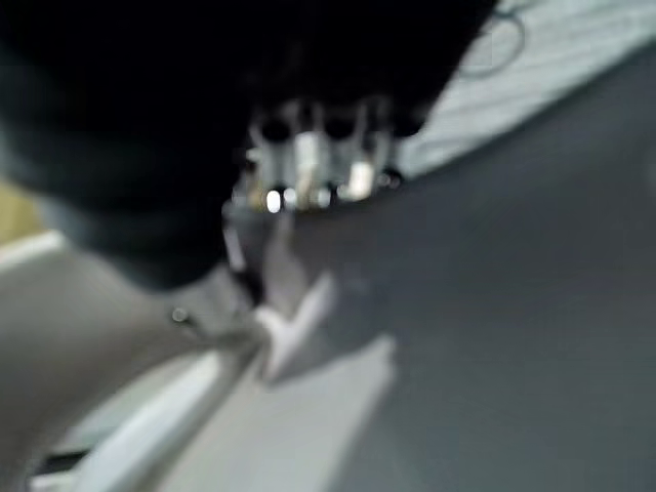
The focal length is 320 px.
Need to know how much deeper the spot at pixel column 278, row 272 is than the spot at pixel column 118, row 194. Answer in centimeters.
7.9
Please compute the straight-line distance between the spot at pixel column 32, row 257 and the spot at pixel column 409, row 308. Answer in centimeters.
14.4
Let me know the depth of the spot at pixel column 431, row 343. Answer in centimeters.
12.2
